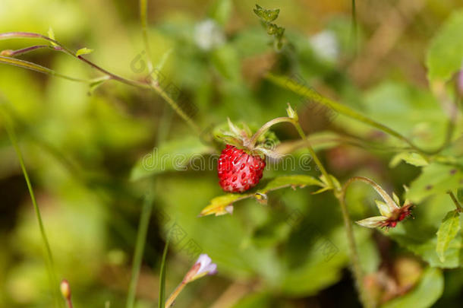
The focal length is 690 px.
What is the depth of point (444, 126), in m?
0.224
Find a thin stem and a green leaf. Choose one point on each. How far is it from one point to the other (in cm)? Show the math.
Thin stem: at (340, 108), depth ≈ 17.3 cm
Green leaf: at (256, 192), depth ≈ 16.9 cm
Gap across the image ≈ 3.0 cm
Depth gap = 17.3 - 16.9 = 0.4 cm
Total distance = √(gap across the image² + depth gap²) = √(3.0² + 0.4²) = 3.0 cm
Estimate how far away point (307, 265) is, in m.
0.225
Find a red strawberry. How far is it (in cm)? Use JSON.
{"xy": [238, 169], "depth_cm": 16.6}
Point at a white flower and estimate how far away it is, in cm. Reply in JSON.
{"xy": [201, 268], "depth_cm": 17.2}
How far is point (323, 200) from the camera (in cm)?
22.8
